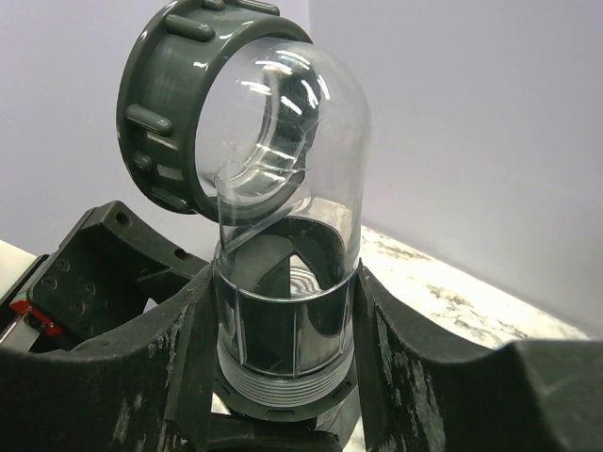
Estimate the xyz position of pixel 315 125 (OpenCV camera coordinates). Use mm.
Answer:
(3, -30, 109)

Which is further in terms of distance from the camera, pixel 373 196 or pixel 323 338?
pixel 373 196

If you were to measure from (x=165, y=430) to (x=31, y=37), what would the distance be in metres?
0.545

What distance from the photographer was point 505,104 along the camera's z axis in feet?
1.915

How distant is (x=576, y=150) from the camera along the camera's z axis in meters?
0.545

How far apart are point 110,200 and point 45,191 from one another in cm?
9.0

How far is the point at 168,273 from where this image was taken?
0.566ft

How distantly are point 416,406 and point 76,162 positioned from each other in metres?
0.596

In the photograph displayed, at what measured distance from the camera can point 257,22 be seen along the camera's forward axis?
0.376ft

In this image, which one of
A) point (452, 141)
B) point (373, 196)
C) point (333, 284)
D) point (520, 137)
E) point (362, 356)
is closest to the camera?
point (362, 356)

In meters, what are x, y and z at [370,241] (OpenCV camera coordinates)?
(0.154, 0.031, 0.856)

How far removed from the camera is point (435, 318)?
2.208ft

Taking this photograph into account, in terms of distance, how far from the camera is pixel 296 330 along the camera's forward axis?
0.119 meters

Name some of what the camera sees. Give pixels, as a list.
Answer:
- clear elbow (293, 169)

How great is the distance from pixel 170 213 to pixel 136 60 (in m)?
0.593

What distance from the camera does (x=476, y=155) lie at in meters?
0.652

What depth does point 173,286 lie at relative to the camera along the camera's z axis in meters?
0.177

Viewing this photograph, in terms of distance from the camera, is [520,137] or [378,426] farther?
[520,137]
